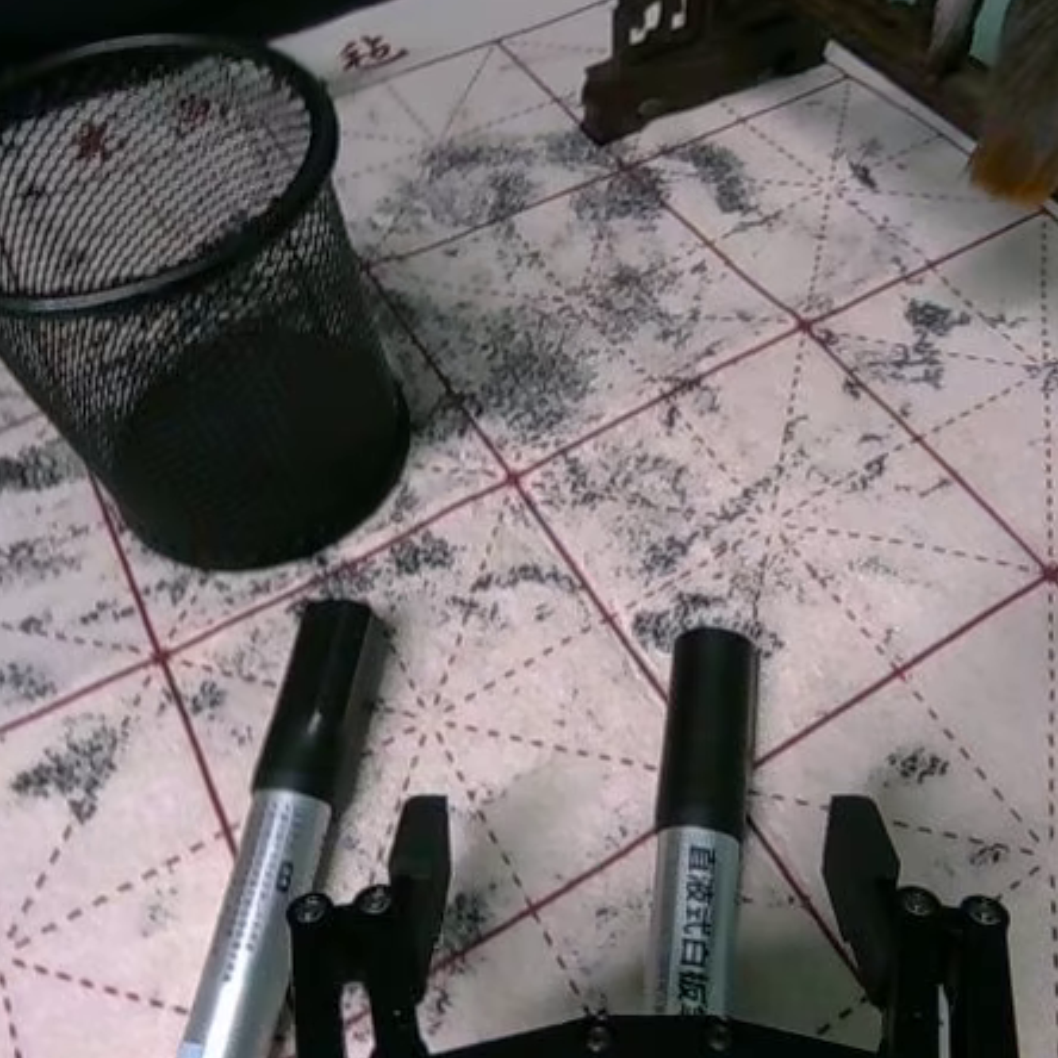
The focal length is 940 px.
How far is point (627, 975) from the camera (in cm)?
18.8
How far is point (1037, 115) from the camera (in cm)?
20.1
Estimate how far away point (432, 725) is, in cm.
21.8
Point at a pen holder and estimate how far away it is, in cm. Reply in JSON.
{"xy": [160, 291], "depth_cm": 16.6}
